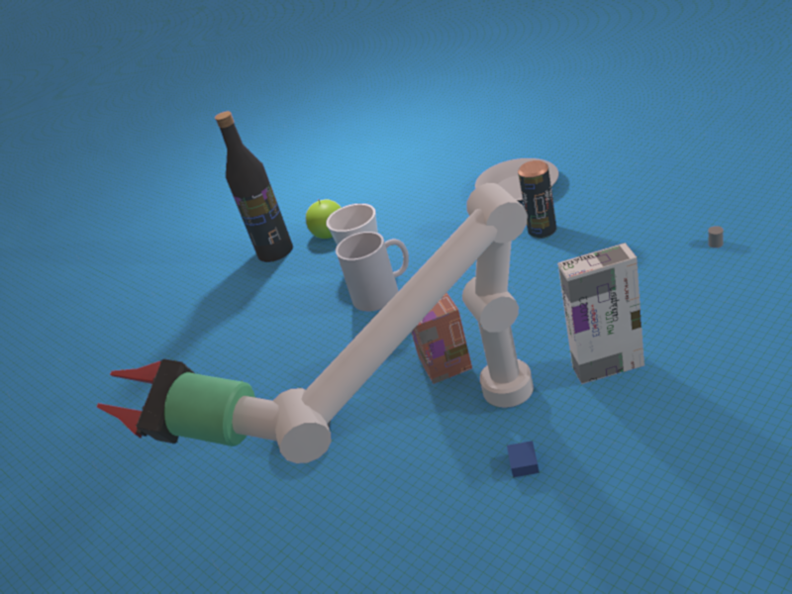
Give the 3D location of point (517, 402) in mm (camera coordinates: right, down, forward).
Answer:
(170, 147, 1130)

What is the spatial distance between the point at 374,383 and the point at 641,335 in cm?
40.2

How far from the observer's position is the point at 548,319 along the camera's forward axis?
1.270 meters

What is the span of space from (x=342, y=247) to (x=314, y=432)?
589mm

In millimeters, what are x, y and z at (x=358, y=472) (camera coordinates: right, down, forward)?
(-51, 241, 1107)

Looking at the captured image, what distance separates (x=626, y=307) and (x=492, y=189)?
0.824 ft

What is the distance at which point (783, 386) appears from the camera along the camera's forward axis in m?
1.054

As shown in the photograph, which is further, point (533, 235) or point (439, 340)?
point (533, 235)

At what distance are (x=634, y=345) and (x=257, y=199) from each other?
76.0cm

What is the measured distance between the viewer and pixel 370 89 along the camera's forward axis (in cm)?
221.1

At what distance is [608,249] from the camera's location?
41.67 inches

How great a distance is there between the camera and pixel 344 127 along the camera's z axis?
2.050 metres

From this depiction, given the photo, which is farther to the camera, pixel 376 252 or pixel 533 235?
pixel 533 235

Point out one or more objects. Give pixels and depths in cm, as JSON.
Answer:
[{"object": "box", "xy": [603, 312], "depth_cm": 107.4}, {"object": "can", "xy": [538, 198], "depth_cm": 139.8}]

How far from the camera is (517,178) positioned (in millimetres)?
1633

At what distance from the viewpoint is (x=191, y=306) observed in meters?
1.544

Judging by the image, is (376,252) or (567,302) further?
(376,252)

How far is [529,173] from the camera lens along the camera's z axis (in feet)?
4.515
